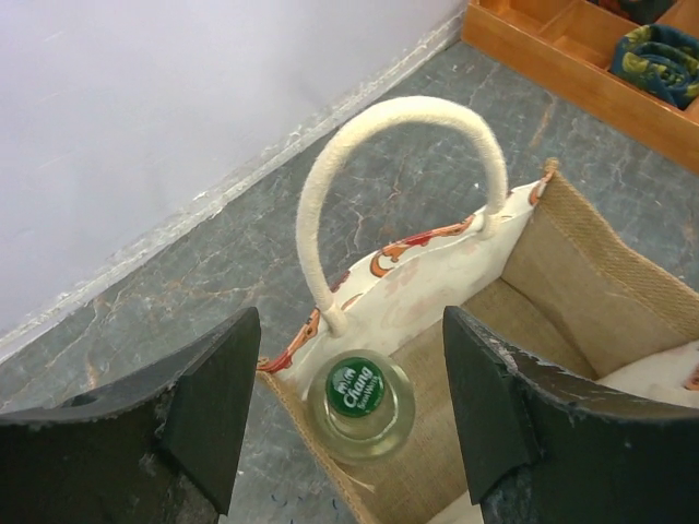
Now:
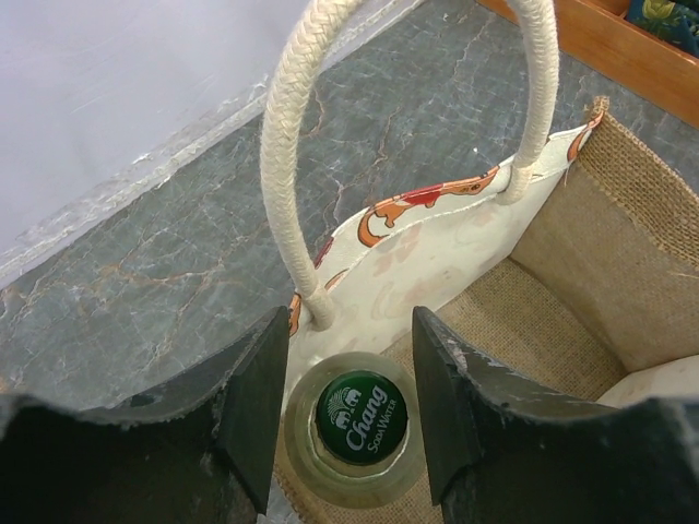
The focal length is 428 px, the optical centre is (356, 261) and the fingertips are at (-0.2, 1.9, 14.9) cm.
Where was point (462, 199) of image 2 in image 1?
[449, 238]
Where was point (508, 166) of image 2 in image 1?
[481, 214]
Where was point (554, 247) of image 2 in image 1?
[530, 270]
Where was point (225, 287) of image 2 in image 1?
[264, 300]
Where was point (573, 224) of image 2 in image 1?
[542, 252]
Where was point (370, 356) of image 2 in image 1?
[371, 353]
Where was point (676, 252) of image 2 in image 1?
[609, 277]
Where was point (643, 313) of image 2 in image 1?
[597, 326]
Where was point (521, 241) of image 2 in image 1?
[507, 265]
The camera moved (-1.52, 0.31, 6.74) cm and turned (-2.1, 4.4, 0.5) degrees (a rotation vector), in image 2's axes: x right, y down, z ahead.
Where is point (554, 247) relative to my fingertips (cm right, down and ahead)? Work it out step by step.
Match in image 1: (530, 270)
Lens distortion: small
With the camera's turn undone = (530, 270) rotated by (2.1, -4.4, -0.5) degrees = (493, 253)
Disparity in x = 493 - 554 = -61 px
Pixels from centre = 493 - 356 = 137 px
Depth = (focal length · move right - pixels from centre · move ahead) / disparity = (428 · (-1.52) - 137 · 6.74) / (-61) = (-650.56 - 923.38) / (-61) = -1573.94 / (-61) = 25.8 cm
Right of the camera = (x - centre x) · depth / focal length = (554 - 356) · 25.8 / 428 = 11.9 cm
Down from the camera = (y - centre y) · depth / focal length = (247 - 261) · 25.8 / 428 = -0.8 cm
From the fingertips = (right, down, depth) - fingertips = (11.9, -0.8, 25.8) - (-0.2, 1.9, 14.9) = (12.1, -2.7, 10.9) cm
If I closed now, would that point be between the fingertips? no
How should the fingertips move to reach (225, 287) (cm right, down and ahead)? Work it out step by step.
Match in image 1: (264, 300)
Lens distortion: small
With the camera's turn undone = (264, 300) rotated by (2.1, -4.4, -0.5) degrees = (230, 286)
Disparity in x = 230 - 225 = 5 px, too small to triangulate
Depth by eye ≈ 31.8 cm
Right of the camera = (x - centre x) · depth / focal length = (225 - 356) · 31.8 / 428 = -9.7 cm
Down from the camera = (y - centre y) · depth / focal length = (287 - 261) · 31.8 / 428 = 1.9 cm
From the fingertips = (right, down, depth) - fingertips = (-9.7, 1.9, 31.8) - (-0.2, 1.9, 14.9) = (-9.5, 0.0, 16.9) cm
If I closed now, would that point be between the fingertips? no
